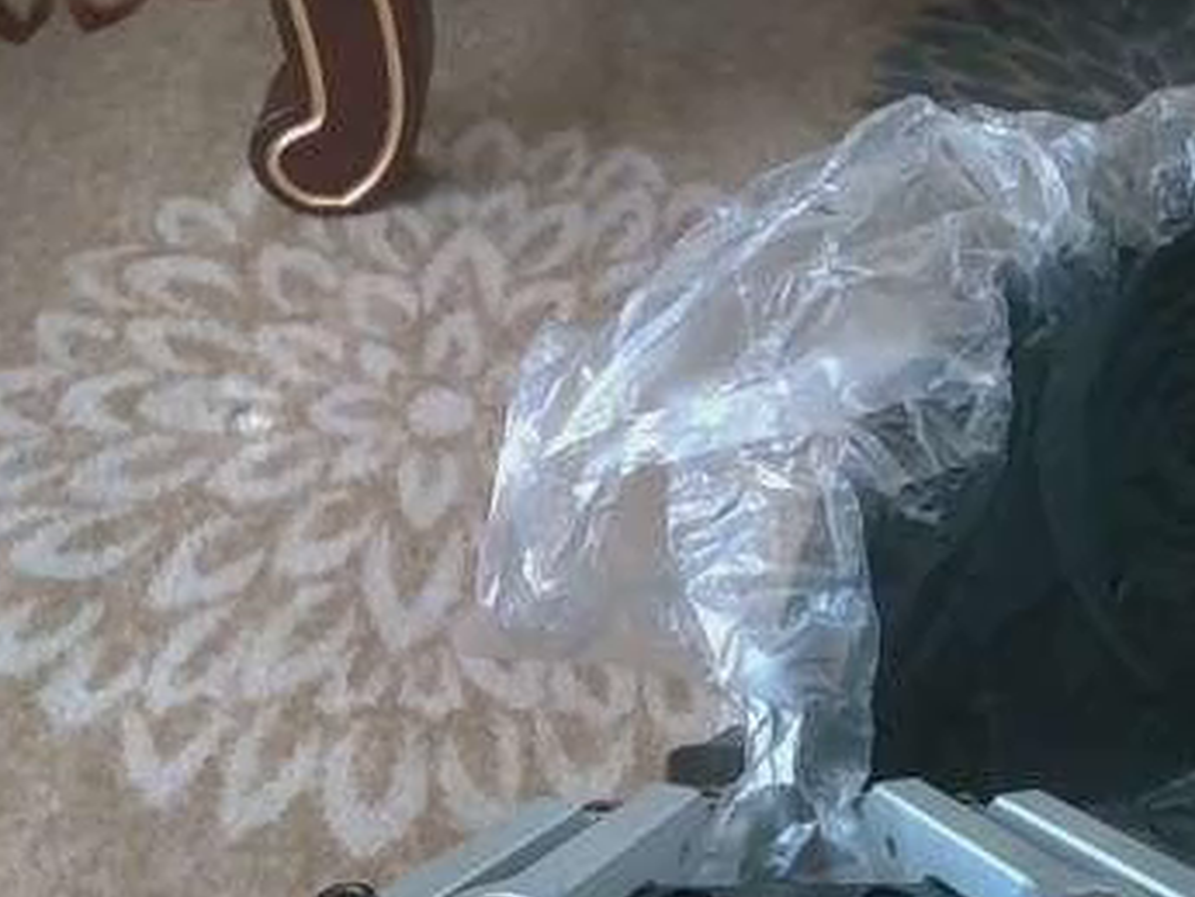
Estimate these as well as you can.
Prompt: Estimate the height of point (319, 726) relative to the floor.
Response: ~0 mm

